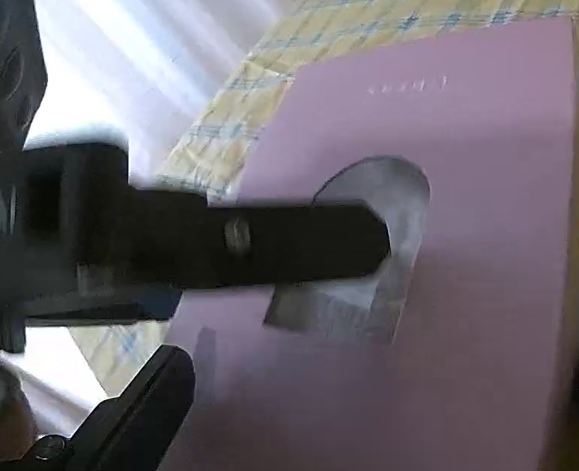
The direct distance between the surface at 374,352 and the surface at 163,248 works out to 0.051 metres.
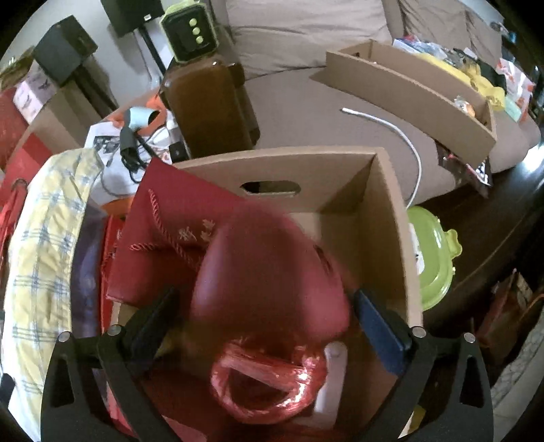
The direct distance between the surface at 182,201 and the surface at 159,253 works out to 0.055 metres.
